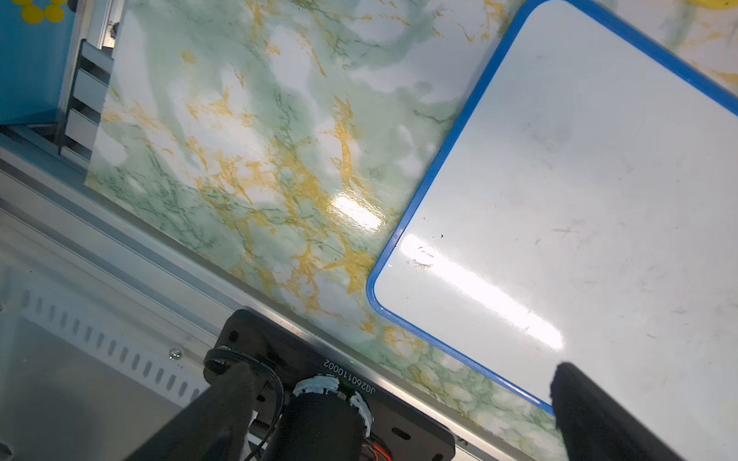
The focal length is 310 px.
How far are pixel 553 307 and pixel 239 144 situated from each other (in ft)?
0.777

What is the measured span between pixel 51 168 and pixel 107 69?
0.083 metres

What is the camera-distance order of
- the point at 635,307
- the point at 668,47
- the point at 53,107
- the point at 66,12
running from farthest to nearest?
the point at 53,107 > the point at 66,12 > the point at 635,307 > the point at 668,47

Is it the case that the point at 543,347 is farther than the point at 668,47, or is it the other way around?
the point at 543,347

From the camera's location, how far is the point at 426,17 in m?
0.163

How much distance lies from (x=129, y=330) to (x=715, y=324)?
42.6 centimetres

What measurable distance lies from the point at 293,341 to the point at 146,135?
0.574 feet

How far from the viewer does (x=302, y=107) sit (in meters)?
0.196

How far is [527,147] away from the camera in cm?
17.5

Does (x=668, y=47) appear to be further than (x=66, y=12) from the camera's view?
No

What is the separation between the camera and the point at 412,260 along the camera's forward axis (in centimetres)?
21.1

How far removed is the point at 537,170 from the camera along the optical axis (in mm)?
178

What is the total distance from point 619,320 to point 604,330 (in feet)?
0.038

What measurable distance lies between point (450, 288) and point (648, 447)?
152mm

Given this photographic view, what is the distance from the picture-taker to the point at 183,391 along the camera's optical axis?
0.819ft

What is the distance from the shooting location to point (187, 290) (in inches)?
9.86

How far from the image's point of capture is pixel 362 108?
7.27 inches

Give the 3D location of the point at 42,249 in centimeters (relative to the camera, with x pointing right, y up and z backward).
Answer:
(-24.9, -1.3, -25.8)

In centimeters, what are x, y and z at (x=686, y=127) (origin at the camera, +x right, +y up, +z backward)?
(17.8, 5.4, -15.6)

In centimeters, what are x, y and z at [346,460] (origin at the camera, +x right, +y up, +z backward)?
(-1.3, -13.9, -21.2)

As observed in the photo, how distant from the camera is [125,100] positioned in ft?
0.726

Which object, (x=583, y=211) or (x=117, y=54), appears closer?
(x=583, y=211)

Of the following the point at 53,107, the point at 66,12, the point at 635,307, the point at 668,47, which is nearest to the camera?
the point at 668,47
